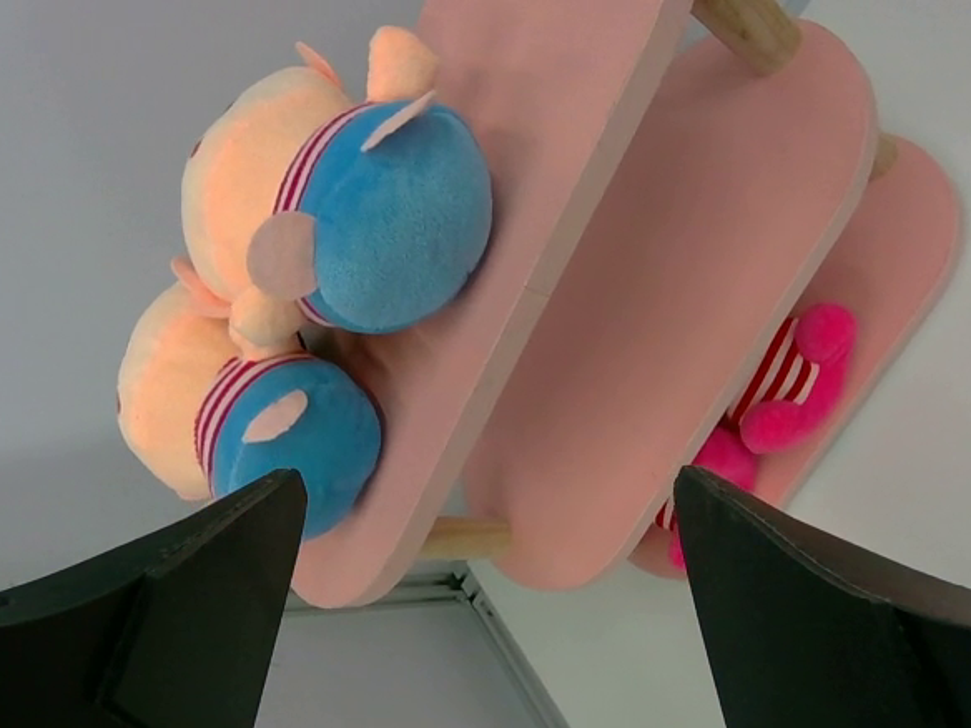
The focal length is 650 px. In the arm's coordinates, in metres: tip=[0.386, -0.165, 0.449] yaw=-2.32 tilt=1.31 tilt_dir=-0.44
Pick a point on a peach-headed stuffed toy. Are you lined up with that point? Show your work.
Peach-headed stuffed toy: at (335, 211)
Where the gripper would land if lowered vertically: (888, 539)
Gap right in the image ≈ -0.068 m
Gap up in the image ≈ 0.101 m
Image right, in the arm's axes = (cos(yaw), sin(yaw)) = (cos(-2.32), sin(-2.32)) = (-0.681, -0.732)
Image up, in the arm's axes = (-sin(yaw), cos(yaw)) = (0.732, -0.681)
Move = gap right × image right + gap up × image up = -0.068 × (-0.681, -0.732) + 0.101 × (0.732, -0.681) = (0.120, -0.019) m
Goal = tip + move = (0.386, -0.165) + (0.120, -0.019) = (0.506, -0.184) m
Length of the move = √(0.120² + (-0.019)²) = 0.121 m
Lined up (within 0.02 m)? 0.121 ≥ 0.02, so no
